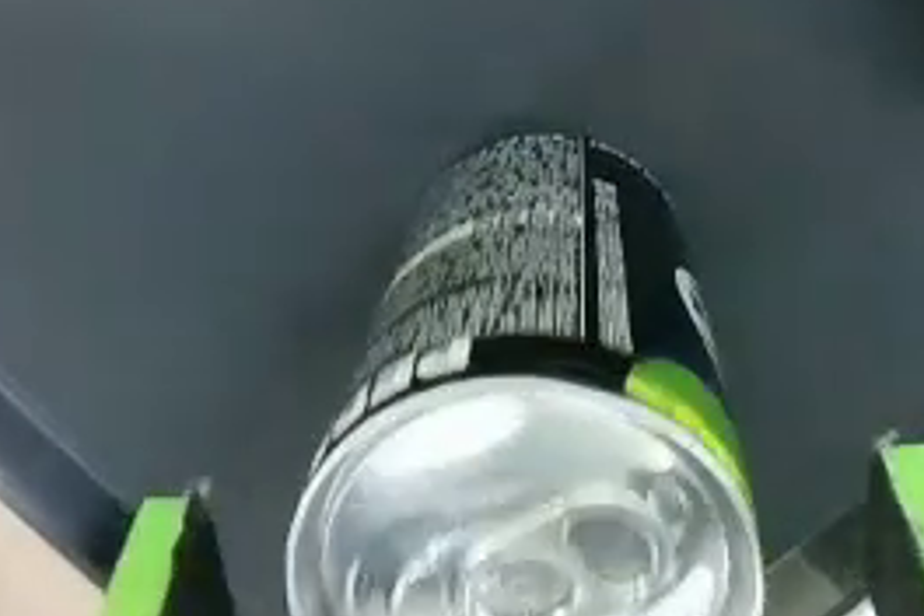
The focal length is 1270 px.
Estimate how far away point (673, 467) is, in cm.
12.7
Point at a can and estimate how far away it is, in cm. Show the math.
Position in the image: (523, 551)
Opposite edges: (296, 515), (725, 414)
Apparent size = √((725 - 296)² + (515 - 414)²) = 441 px
True size ≈ 4.8 cm
Depth = focal length × true size / apparent size = 1270 × 4.8 / 441 = 13.8 cm
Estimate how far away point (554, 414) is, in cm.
12.7
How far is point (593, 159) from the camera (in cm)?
22.0
